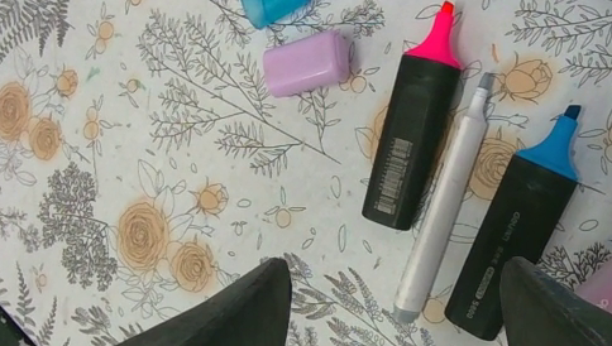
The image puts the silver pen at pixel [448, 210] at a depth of 225 mm.
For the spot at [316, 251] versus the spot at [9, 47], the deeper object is the spot at [9, 47].
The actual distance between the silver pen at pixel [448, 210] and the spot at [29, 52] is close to 310 mm.
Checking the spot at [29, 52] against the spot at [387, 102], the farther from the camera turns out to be the spot at [29, 52].
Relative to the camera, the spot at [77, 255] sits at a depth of 358 mm.
